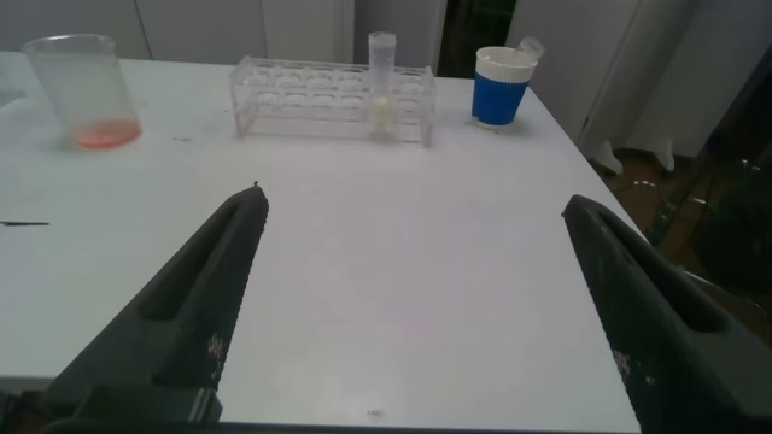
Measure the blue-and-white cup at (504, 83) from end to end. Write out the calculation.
Real size ~ 10.3 cm
Opposite edges: (501, 127), (508, 47)
Size in pixels = sqrt((508 - 501)**2 + (127 - 47)**2) = 80 px
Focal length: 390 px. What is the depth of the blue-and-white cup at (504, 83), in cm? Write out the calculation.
Depth = focal length * real size / size in pixels = 390 * 10.3 / 80 = 50.2 cm
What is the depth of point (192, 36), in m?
1.31
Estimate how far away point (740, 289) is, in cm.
131.6
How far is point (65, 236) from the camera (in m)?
0.34
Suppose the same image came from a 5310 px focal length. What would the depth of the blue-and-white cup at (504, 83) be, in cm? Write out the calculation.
Depth = focal length * real size / size in pixels = 5310 * 10.3 / 80 = 683.7 cm
